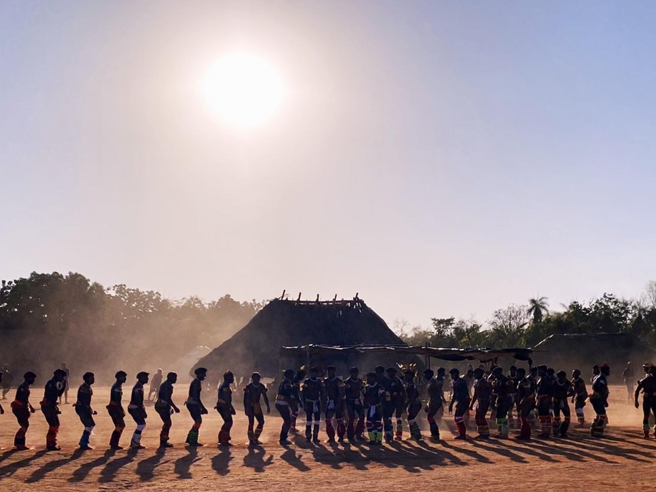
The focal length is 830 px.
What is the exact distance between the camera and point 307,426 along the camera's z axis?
71.0ft

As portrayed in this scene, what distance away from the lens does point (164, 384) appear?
65.5ft

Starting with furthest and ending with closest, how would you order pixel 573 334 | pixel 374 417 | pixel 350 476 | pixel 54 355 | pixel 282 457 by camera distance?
pixel 54 355 > pixel 573 334 > pixel 374 417 > pixel 282 457 > pixel 350 476

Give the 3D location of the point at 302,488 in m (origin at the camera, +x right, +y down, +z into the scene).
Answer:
(-0.41, 3.92, 13.51)

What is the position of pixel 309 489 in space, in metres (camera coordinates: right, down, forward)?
(-0.29, 3.91, 13.47)

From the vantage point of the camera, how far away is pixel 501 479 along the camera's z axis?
47.1ft

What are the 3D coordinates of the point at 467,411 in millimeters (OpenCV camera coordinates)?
(3797, 4485, 22487)

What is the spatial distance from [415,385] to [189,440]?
21.6 ft

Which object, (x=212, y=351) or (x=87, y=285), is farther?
(x=87, y=285)

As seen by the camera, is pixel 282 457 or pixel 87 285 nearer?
pixel 282 457

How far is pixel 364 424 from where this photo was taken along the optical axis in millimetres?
22883

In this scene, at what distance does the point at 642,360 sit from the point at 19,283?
5489 centimetres

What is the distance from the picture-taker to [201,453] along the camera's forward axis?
61.0 feet

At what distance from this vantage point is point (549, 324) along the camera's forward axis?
67.2 meters

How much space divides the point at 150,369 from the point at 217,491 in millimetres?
64121

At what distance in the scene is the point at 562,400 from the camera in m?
22.3

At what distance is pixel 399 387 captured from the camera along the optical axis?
71.2 ft

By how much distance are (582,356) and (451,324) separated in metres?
16.2

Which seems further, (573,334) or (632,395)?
(573,334)

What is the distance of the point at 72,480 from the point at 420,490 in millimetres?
5850

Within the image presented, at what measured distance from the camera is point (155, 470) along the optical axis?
15733 millimetres

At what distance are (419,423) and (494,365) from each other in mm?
4119

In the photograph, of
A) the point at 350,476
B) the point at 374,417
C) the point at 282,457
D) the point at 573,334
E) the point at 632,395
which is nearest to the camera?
the point at 350,476
